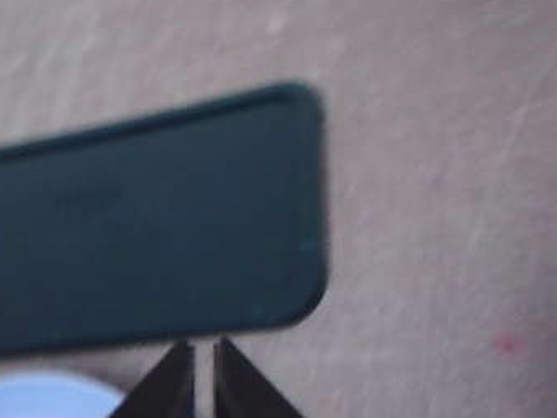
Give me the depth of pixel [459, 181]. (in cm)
36.7 cm from the camera.
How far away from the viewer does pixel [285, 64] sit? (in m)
That's 0.459 m.
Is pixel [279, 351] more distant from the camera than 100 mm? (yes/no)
Yes.
